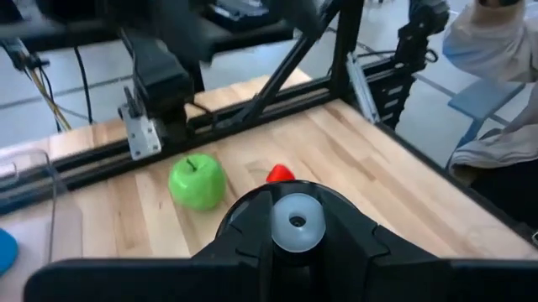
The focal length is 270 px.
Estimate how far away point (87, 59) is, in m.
2.704
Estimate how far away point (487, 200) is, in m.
0.410
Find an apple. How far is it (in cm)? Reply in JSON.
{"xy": [197, 179], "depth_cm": 36.9}
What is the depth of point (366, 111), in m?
0.558
